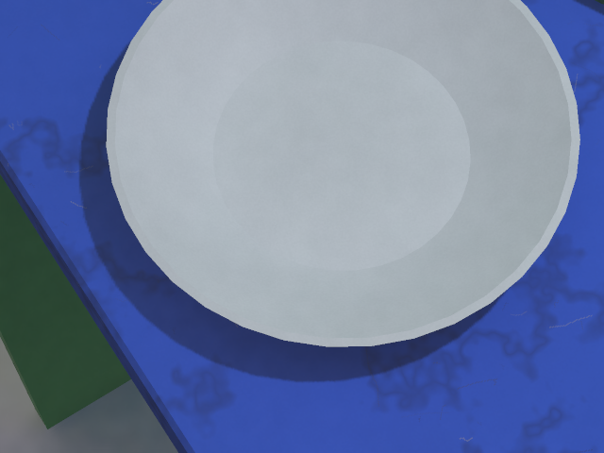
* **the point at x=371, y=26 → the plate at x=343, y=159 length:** 0.054 metres.
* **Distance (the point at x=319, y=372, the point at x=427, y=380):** 0.036 metres.
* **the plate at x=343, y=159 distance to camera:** 0.572 metres.
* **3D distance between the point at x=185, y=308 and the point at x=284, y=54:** 0.104 metres.
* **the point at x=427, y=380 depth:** 0.542 metres.
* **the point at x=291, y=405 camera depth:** 0.539 metres.
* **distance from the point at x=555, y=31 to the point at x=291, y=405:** 0.175 metres.
